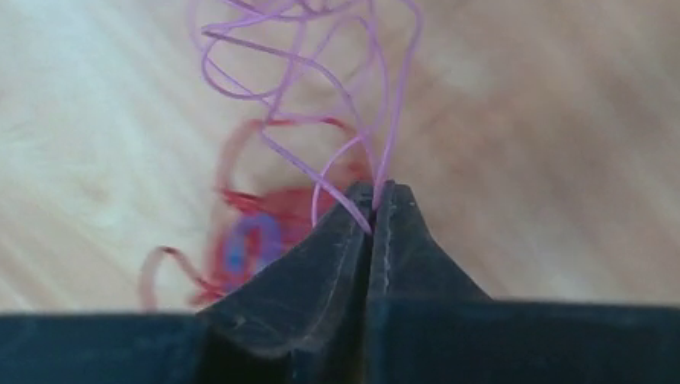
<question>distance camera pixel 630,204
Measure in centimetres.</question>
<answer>Approx. 21.0 centimetres.</answer>
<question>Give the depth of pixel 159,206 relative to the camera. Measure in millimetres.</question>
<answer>Approx. 234 millimetres.</answer>
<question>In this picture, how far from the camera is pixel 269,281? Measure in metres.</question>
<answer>Approx. 0.092 metres.</answer>
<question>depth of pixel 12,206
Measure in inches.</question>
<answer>Approx. 9.5 inches.</answer>
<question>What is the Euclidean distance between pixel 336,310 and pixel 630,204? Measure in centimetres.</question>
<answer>Approx. 15.9 centimetres.</answer>
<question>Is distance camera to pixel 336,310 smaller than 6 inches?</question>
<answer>Yes.</answer>
